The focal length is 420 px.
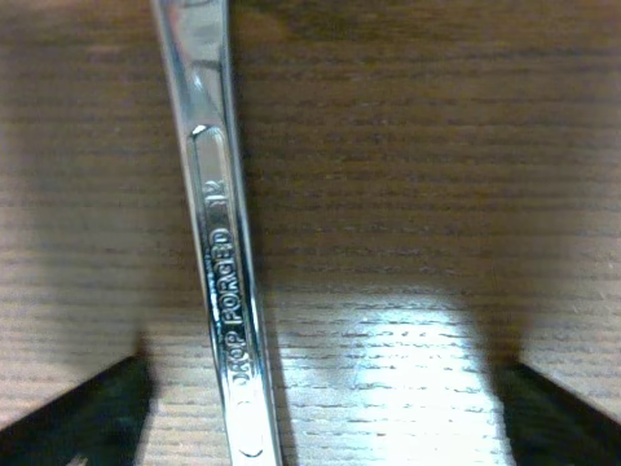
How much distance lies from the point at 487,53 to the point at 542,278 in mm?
46

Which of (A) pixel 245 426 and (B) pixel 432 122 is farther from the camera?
(A) pixel 245 426

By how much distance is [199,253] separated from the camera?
8.3 centimetres

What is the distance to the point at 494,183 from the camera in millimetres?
78

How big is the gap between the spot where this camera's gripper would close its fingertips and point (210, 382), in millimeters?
27

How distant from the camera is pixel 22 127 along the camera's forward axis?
7.8 centimetres

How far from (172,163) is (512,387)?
8.2 cm

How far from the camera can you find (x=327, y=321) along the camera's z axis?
9.0 cm

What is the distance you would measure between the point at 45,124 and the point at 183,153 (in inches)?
1.01

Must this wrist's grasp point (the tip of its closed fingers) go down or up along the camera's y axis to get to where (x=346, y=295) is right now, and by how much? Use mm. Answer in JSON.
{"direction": "up", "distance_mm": 21}

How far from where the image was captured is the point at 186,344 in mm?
94

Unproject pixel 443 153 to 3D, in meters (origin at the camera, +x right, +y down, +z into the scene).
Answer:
(0.024, -0.015, 0.076)

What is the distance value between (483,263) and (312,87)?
0.158 feet

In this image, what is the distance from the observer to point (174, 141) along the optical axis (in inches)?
3.06

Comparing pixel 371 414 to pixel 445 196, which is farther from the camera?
pixel 371 414

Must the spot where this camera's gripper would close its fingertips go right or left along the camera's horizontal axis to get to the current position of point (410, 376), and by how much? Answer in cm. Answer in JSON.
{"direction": "right", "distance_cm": 2.0}

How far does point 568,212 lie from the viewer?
7.9cm

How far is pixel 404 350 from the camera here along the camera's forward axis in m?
0.092

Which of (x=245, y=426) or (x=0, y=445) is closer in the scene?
(x=0, y=445)

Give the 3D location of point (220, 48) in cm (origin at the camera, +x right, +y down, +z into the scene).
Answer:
(-1.5, -3.0, 7.0)

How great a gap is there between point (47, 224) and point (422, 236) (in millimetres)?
74

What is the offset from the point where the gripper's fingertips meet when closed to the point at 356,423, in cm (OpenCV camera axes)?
(0.8, 1.2, 0.5)

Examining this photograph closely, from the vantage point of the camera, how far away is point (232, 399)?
0.095 meters

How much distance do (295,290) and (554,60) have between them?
0.064 m

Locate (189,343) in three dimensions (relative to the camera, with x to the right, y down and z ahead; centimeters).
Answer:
(-2.7, 2.5, 9.4)
